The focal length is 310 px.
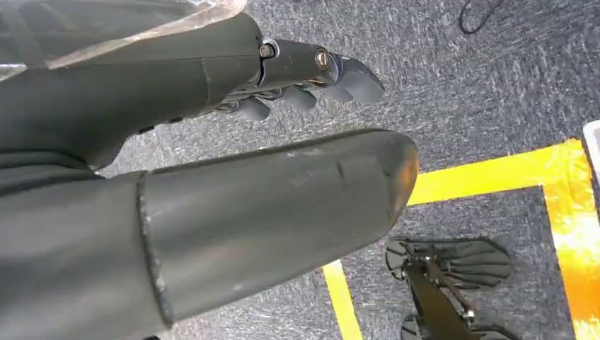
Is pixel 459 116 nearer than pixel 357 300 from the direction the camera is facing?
Yes

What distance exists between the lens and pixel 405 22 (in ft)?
1.903

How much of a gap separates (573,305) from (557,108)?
345 millimetres

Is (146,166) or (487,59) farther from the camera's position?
(146,166)

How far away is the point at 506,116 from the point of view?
1.721 feet

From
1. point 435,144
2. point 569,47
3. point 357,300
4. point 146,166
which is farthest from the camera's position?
point 146,166

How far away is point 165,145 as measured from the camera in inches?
42.04

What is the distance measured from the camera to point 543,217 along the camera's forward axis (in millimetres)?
524

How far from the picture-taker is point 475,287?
59.6 centimetres

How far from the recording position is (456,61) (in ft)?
1.798

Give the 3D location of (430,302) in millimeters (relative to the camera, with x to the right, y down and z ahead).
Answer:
(180, 187, 444)

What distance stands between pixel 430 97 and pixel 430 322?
0.397 meters

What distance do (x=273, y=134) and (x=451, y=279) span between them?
532mm

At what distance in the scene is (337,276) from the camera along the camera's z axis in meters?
0.795

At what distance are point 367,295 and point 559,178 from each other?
473mm

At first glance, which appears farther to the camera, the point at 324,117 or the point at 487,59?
the point at 324,117

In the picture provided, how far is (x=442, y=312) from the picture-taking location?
417 mm

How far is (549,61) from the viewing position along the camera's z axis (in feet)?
1.577

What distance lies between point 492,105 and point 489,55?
85mm

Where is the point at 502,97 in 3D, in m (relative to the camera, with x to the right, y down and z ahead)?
(0.337, -0.135, 0.521)

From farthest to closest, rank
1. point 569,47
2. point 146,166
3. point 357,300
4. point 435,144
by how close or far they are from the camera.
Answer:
point 146,166 → point 357,300 → point 435,144 → point 569,47

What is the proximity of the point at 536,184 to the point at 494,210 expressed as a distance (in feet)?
0.266

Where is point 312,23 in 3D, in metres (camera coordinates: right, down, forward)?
(0.011, -0.340, 0.678)
